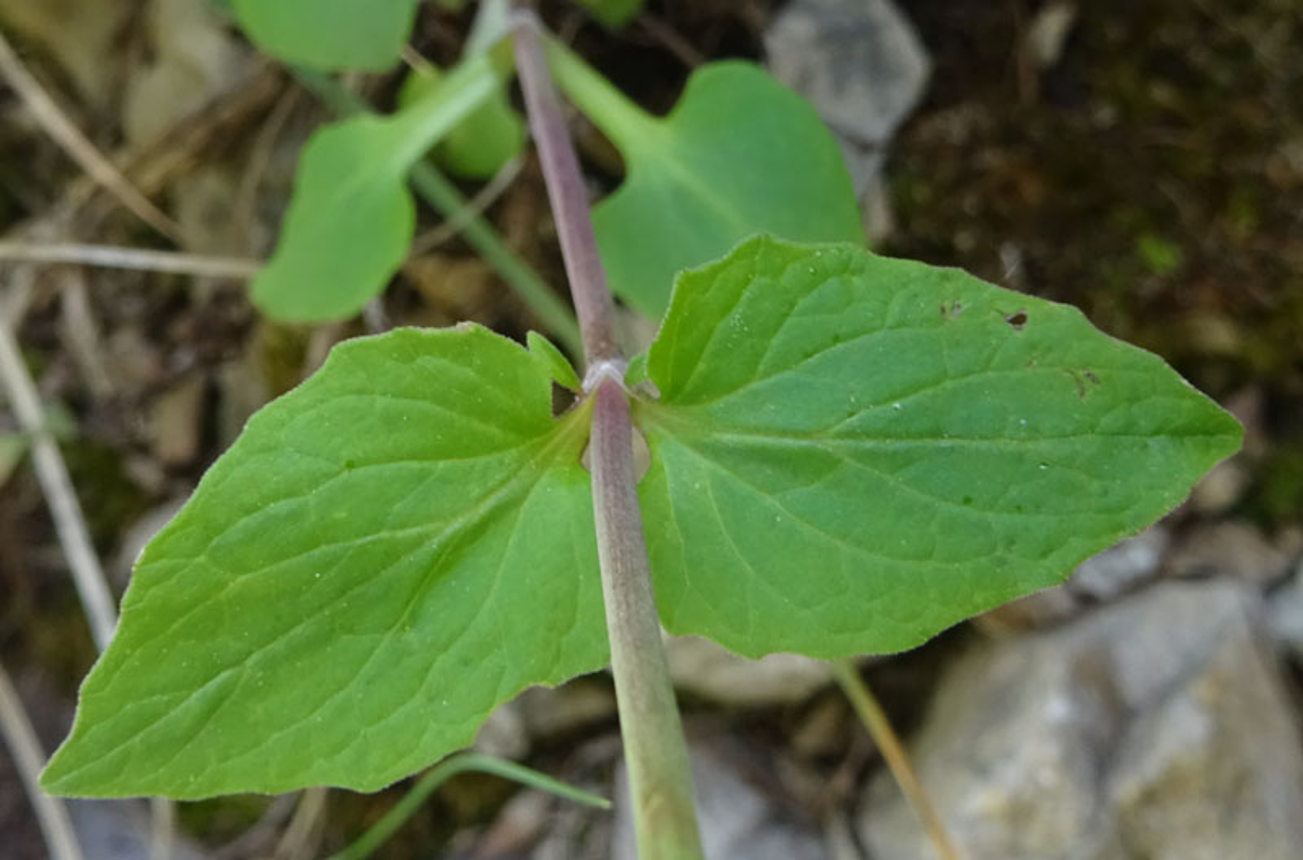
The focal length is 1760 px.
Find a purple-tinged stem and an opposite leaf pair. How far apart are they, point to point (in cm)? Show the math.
Purple-tinged stem: pixel (567, 197), depth ≈ 14.4 cm
Opposite leaf pair: pixel (745, 515), depth ≈ 12.6 cm
Offset across the image ≈ 2.9 cm
Depth offset = 14.4 − 12.6 = 1.8 cm
Distance = √(offset across the image² + depth offset²) = √(2.9² + 1.8²) = 3.4 cm
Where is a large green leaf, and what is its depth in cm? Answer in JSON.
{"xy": [891, 448], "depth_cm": 12.2}
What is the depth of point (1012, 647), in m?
0.179
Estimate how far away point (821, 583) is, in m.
0.124
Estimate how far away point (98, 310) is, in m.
0.200
